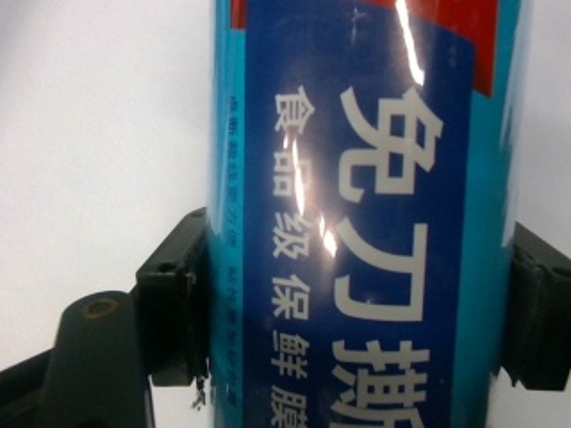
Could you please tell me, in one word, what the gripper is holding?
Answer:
Roll
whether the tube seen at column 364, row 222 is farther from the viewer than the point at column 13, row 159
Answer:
Nope
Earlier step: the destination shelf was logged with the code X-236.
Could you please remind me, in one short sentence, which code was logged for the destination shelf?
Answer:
The destination shelf was logged as X-236.
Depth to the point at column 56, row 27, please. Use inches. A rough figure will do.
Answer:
~10 in
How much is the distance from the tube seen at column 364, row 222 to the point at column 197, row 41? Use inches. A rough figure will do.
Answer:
~8 in
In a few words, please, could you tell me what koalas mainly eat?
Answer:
Eucalyptus leaves
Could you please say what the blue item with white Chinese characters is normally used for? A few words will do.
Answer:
Wrapping food to keep it fresh
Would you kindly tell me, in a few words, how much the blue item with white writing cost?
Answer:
Can't tell its price from the photo
